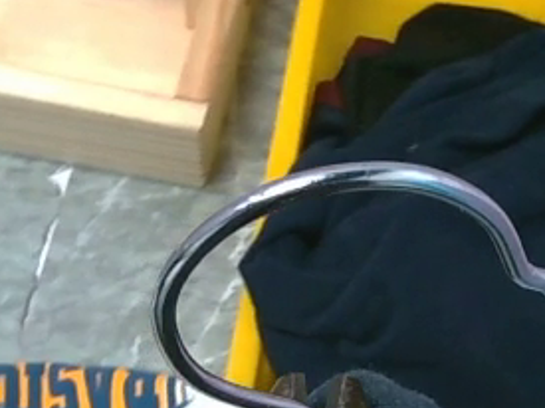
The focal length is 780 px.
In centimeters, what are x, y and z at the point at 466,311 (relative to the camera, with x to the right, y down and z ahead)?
(7.2, 4.0, 28.2)

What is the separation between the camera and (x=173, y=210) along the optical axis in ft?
1.327

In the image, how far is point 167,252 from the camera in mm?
393

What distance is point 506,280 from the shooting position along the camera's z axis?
299mm

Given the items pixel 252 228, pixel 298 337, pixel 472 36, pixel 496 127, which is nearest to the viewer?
pixel 298 337

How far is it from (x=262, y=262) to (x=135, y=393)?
0.236 feet

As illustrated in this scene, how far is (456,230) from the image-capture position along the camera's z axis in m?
0.302

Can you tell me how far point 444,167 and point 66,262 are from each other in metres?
0.187

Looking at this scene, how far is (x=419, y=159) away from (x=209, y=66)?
110 mm

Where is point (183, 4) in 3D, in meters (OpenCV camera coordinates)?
(-0.049, -0.111, 0.464)

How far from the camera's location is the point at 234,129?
43.0 centimetres

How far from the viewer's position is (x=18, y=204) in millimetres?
402

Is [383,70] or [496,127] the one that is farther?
[383,70]

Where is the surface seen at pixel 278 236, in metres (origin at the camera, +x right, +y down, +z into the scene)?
(0.003, 0.013, 0.309)

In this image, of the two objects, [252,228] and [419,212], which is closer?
[419,212]

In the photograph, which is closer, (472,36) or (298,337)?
(298,337)

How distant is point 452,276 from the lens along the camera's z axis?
0.945ft

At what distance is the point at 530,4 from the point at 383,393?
40.4 cm

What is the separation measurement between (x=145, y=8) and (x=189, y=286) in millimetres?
169

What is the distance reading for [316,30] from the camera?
385 mm

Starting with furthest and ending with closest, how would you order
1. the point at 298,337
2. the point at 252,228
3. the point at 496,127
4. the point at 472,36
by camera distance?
1. the point at 472,36
2. the point at 252,228
3. the point at 496,127
4. the point at 298,337

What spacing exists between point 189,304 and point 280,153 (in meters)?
0.088

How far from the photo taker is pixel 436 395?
28.1 cm
